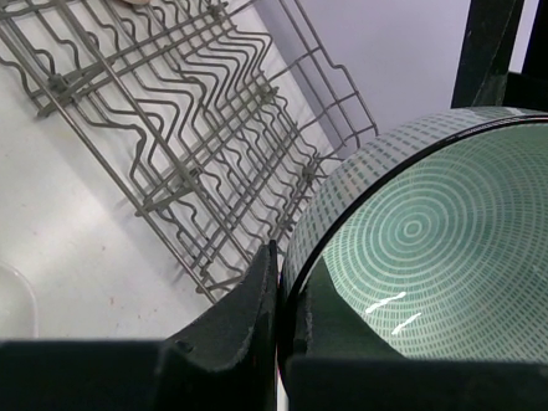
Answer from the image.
**Question:** Is the pale teal bowl @ (479,236) nearer the camera than the spot at (15,148), or is it the reverse?
**Answer:** the pale teal bowl @ (479,236)

**Question:** Looking at this photo, what's the depth of the spot at (454,256), in cm?
**Answer:** around 15.8 cm

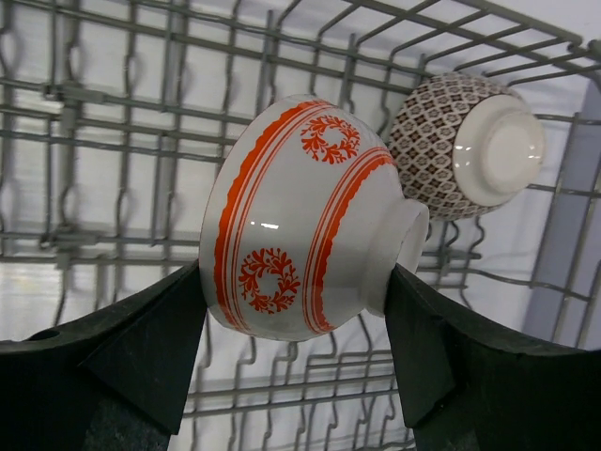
**Question:** Is the orange-white patterned bowl @ (300,221) nearer the camera than the grey patterned bowl @ (465,146), or is it the reverse?
**Answer:** the orange-white patterned bowl

**Question:** Looking at this photo, what's the depth of the spot at (285,246), in cm?
**Answer:** around 12.3 cm

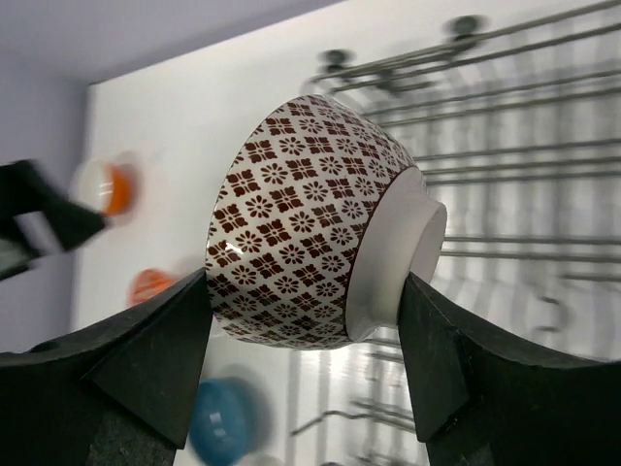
**Question:** Is the spot at (289,16) nearer the camera than the bowl @ (310,234), or is it the reverse?
**Answer:** the bowl @ (310,234)

**Question:** Looking at this photo, what's the depth of the spot at (82,107), in cm?
**Answer:** around 84.8 cm

